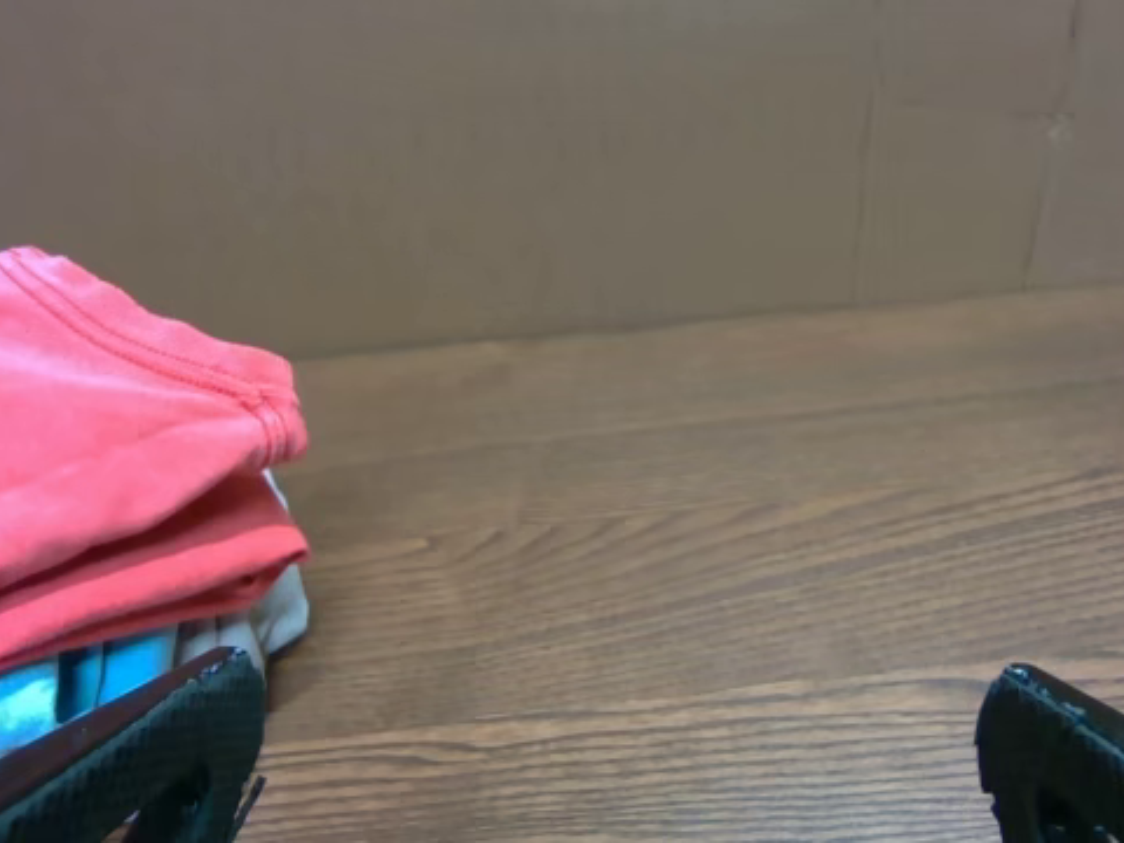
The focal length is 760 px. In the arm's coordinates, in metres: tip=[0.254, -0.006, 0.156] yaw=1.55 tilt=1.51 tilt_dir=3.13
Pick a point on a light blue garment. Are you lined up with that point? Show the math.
Light blue garment: at (45, 691)
Where the gripper would land if lowered vertically: below the picture
Error right in the picture ≈ -0.178 m
Error up in the picture ≈ 0.087 m
Picture right, in the arm's axes = (cos(yaw), sin(yaw)) = (cos(1.55), sin(1.55)) = (0.021, 1.000)
Picture up, in the arm's axes = (-sin(yaw), cos(yaw)) = (-1.000, 0.021)
Move = error right · picture right + error up · picture up = -0.178 · (0.021, 1.000) + 0.087 · (-1.000, 0.021) = (-0.091, -0.176) m
Target = tip + move = (0.254, -0.006) + (-0.091, -0.176) = (0.163, -0.182) m
Distance to move = √((-0.091)² + (-0.176)²) = 0.198 m
Lined up (within 0.02 m)? 0.198 ≥ 0.02, so no
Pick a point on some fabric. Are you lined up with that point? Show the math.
Fabric: at (101, 530)
Where the gripper would land if lowered vertically: below the picture
Error right in the picture ≈ -0.164 m
Error up in the picture ≈ 0.118 m
Picture right, in the arm's axes = (cos(yaw), sin(yaw)) = (cos(1.55), sin(1.55)) = (0.021, 1.000)
Picture up, in the arm's axes = (-sin(yaw), cos(yaw)) = (-1.000, 0.021)
Move = error right · picture right + error up · picture up = -0.164 · (0.021, 1.000) + 0.118 · (-1.000, 0.021) = (-0.121, -0.162) m
Target = tip + move = (0.254, -0.006) + (-0.121, -0.162) = (0.133, -0.168) m
Distance to move = √((-0.121)² + (-0.162)²) = 0.202 m
Lined up (within 0.02 m)? 0.202 ≥ 0.02, so no
